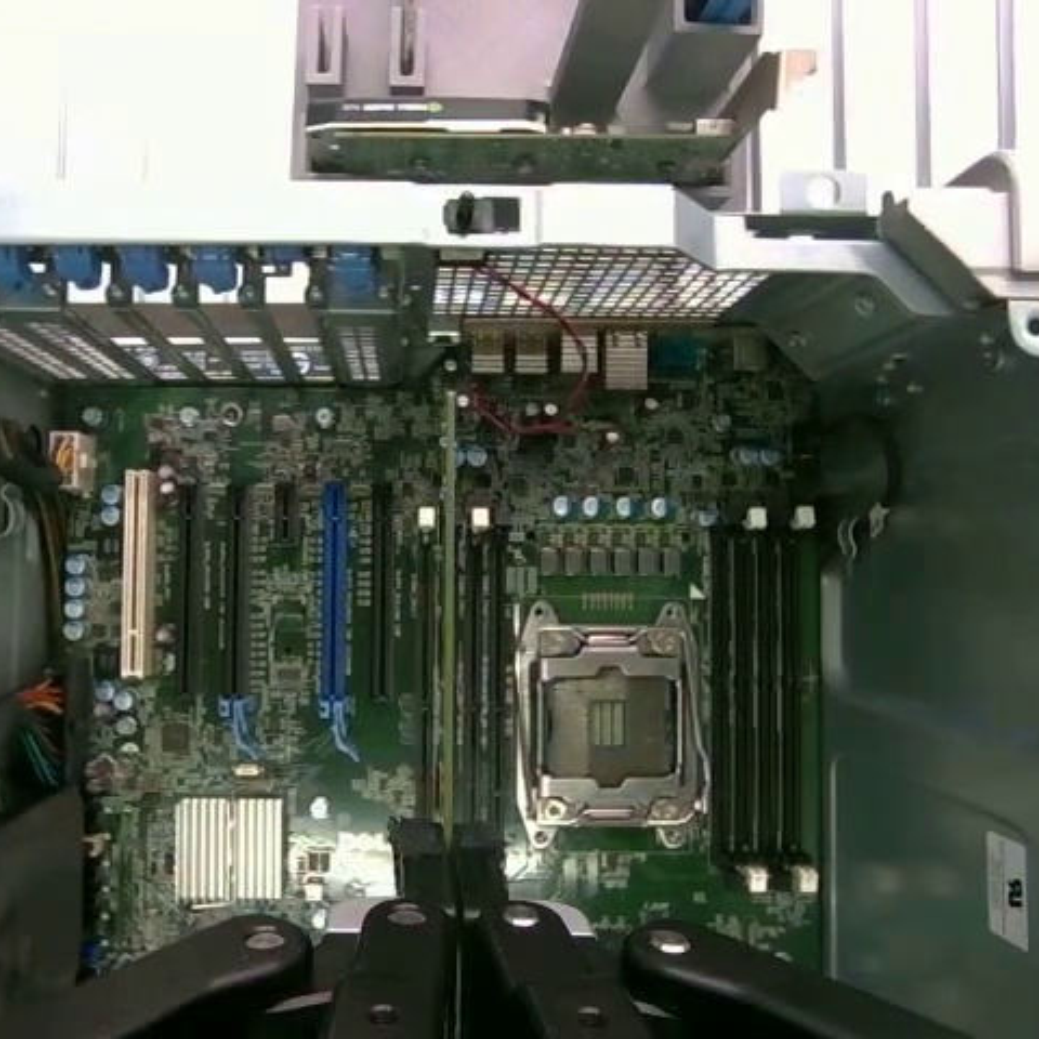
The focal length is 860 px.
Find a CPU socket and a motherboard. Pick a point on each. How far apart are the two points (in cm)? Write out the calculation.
CPU socket: pixel (609, 741), depth ≈ 35.5 cm
Motherboard: pixel (503, 596), depth ≈ 35.8 cm
Gap across the image ≈ 7.5 cm
Depth gap = 35.8 − 35.5 = 0.3 cm
Distance = √(gap across the image² + depth gap²) = √(7.5² + 0.3²) = 7.5 cm
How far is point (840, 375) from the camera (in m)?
0.305
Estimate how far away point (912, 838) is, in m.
0.295
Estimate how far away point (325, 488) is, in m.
0.358
